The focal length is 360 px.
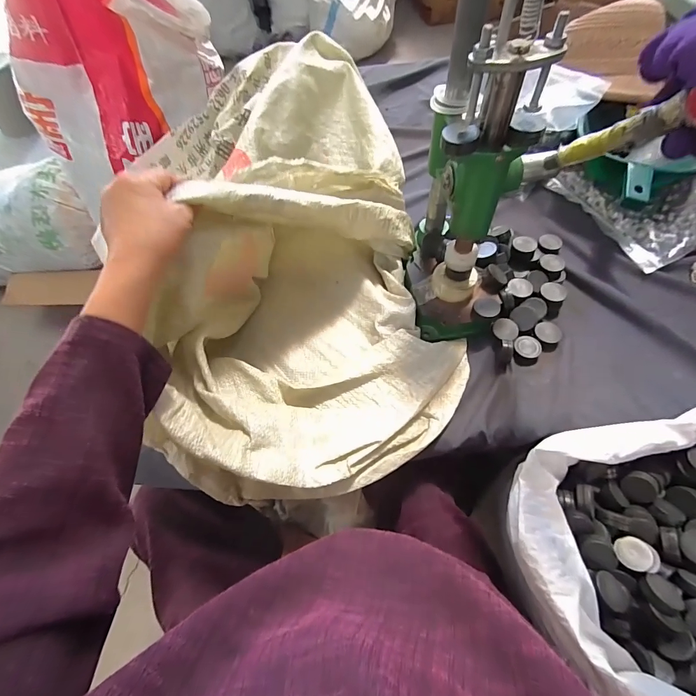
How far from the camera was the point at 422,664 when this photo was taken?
0.704 ft

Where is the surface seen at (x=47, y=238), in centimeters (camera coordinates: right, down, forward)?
(-90.1, -32.7, 107.6)

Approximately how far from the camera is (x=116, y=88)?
69.0 cm

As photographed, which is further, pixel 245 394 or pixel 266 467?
pixel 245 394

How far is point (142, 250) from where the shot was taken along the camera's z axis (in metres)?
0.30

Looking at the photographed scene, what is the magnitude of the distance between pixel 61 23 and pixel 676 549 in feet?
3.77

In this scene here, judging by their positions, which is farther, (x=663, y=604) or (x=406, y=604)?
(x=663, y=604)

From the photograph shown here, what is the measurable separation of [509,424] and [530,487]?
0.229ft

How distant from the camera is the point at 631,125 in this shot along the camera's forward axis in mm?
264

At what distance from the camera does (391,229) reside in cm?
49.9

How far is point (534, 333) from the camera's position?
0.47 metres

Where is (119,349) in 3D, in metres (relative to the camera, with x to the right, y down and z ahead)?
(-0.177, 0.001, 0.278)

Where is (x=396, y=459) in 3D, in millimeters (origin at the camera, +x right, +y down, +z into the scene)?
(54, 124, 400)

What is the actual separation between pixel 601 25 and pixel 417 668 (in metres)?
0.90

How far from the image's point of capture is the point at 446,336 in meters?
0.48

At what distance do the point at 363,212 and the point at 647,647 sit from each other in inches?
21.45

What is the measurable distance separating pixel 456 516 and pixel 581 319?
1.013ft

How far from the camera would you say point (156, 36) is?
2.229 ft

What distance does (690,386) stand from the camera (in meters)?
0.42

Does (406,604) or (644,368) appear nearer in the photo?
(406,604)

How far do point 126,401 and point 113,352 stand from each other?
3.9cm

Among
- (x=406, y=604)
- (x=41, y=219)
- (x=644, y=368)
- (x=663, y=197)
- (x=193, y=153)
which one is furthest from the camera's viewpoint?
(x=41, y=219)

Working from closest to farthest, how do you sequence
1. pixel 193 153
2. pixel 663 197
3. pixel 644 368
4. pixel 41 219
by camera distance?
pixel 644 368 → pixel 663 197 → pixel 193 153 → pixel 41 219
